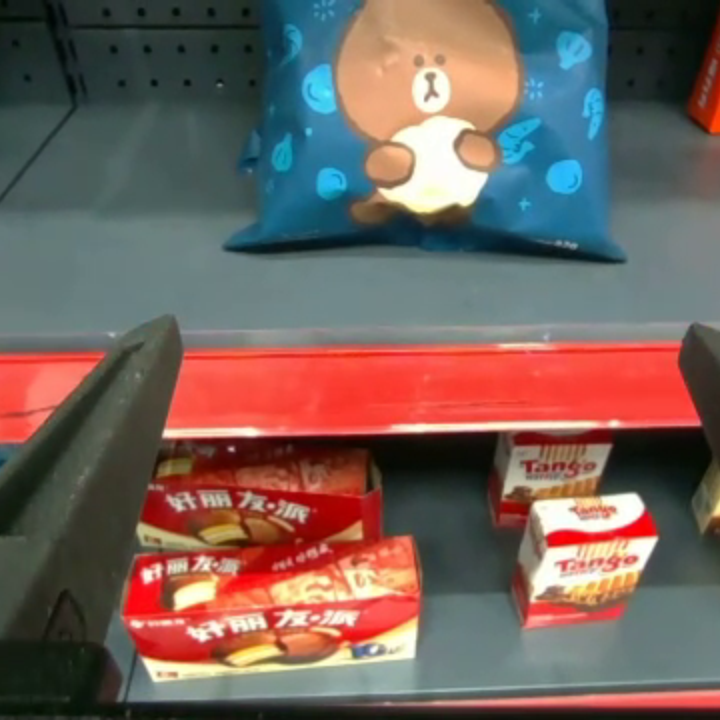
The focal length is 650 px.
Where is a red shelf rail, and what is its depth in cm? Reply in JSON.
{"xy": [319, 391], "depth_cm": 30.0}
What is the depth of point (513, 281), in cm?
33.6
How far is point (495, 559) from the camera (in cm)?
67.1
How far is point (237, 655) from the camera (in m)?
0.560
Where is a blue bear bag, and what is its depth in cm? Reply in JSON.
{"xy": [429, 147], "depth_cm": 30.3}
